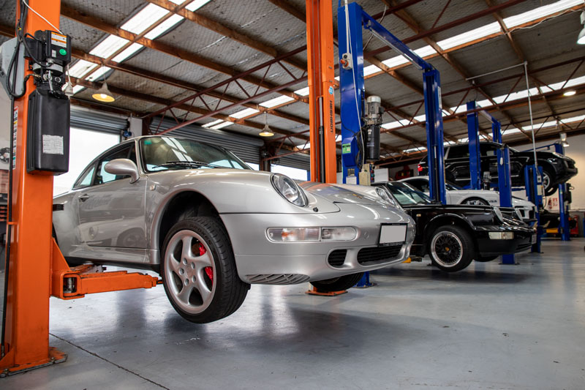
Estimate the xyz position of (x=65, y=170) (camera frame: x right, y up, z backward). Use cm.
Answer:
(-119, 13, -203)

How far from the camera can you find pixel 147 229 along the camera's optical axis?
237 centimetres

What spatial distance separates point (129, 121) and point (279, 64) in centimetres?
598

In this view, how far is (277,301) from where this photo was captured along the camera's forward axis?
3.49 meters

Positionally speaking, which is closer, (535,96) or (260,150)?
(535,96)

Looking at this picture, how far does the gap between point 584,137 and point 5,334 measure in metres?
20.4

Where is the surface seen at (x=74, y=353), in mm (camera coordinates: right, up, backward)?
(-1192, -863, -2113)

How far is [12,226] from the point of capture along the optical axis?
2033 millimetres

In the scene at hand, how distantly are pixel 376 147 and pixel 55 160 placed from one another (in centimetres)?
299

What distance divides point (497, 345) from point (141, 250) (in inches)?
83.9

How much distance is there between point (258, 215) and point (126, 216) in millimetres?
1105

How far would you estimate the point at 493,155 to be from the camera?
9945 mm

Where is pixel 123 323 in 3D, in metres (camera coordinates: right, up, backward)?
(-1.21, -0.92, -2.77)

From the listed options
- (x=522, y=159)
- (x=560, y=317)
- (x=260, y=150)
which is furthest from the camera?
(x=260, y=150)

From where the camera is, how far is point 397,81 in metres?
11.2

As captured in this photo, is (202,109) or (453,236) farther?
(202,109)

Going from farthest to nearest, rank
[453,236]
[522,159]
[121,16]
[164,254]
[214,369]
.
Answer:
[522,159] > [121,16] > [453,236] > [164,254] > [214,369]

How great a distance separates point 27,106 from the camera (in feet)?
6.64

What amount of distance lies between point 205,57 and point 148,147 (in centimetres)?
723

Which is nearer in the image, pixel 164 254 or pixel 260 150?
pixel 164 254

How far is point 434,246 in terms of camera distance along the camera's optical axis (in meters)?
4.90

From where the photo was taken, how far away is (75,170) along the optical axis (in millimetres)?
11062

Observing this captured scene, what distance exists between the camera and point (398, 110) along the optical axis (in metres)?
13.9
